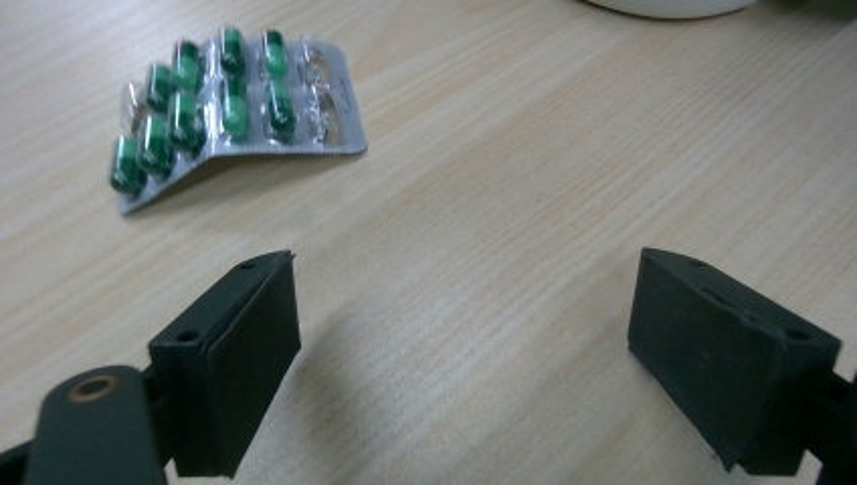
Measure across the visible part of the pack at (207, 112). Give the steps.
True size ≈ 8.5 cm
Edge pixels: (117, 137), (347, 74)
Size in the image = √((347 - 117)² + (137 - 74)²) = 238 px
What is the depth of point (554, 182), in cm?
13.1
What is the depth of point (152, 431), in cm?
5.1
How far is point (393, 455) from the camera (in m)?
0.098
